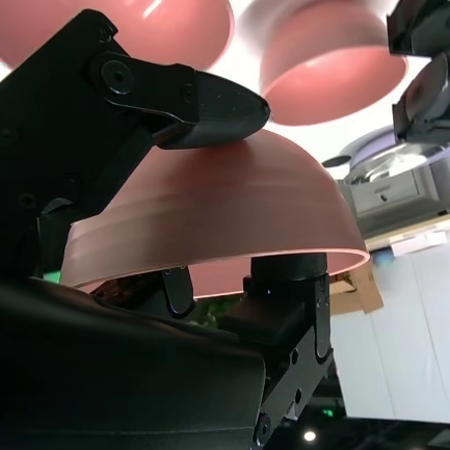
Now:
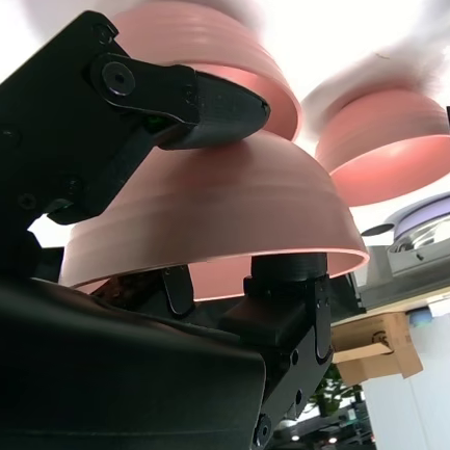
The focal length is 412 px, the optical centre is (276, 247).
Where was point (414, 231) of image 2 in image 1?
[368, 161]
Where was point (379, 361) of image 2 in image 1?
[343, 298]
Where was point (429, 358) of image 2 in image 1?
[390, 295]
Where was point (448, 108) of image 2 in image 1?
[387, 18]
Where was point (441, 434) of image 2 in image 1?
[397, 365]
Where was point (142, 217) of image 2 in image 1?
moved
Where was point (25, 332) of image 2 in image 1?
on the gripper
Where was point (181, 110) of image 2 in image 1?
on the gripper
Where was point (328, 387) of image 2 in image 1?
hidden
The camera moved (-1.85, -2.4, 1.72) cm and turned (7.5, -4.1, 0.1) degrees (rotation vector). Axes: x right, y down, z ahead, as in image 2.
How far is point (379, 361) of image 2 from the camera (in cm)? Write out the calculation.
Same point in image 1: (343, 298)
Lens distortion: small
Without the rotation = (343, 298) rotated by (-7.5, 4.1, -0.1) degrees = (376, 355)
Shift in y = 355 - 361 = -6 px, too small to triangulate
Depth ~ 204.9 cm
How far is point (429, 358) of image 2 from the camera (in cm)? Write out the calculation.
Same point in image 1: (390, 295)
Lens distortion: small
Without the rotation = (390, 295) rotated by (-7.5, 4.1, -0.1) degrees = (426, 352)
Shift in y = 352 - 358 = -6 px, too small to triangulate
Depth ~ 217.2 cm
